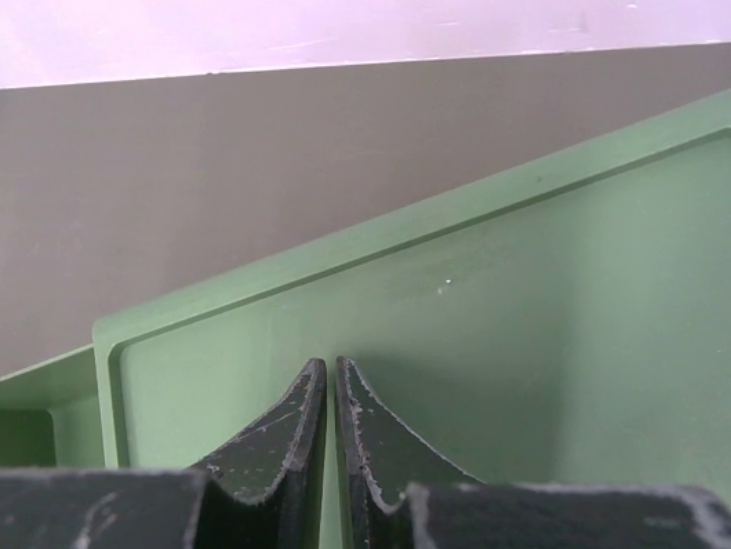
**Question:** Measure the straight-line distance from the surface at (113, 389) to the surface at (408, 453). A rough figure will do.
**Answer:** approx. 12 cm

**Question:** Measure the straight-line distance from the surface at (498, 381) to the box located at (524, 306). A rough figure will do.
**Answer:** approx. 2 cm

**Question:** Measure the straight-line distance from the surface at (473, 440) to the surface at (184, 436). A rough figure will do.
**Answer:** approx. 9 cm

**Question:** Measure the straight-line distance from the surface at (479, 29) to the surface at (3, 305). A rough figure will do.
**Answer:** approx. 47 cm

**Question:** What's the z-distance of the box located at (524, 306) from the camera? A rough figure will do.
**Answer:** approx. 14 cm

**Question:** Find the depth of the surface at (408, 453). A rough figure will do.
**Answer:** approx. 9 cm

**Question:** Camera-to-surface at (3, 305) range? A rough figure will do.
**Answer:** approx. 48 cm

**Question:** The surface at (498, 381) vs the surface at (113, 389): is the first one nearer the camera? Yes or no?
**Answer:** yes

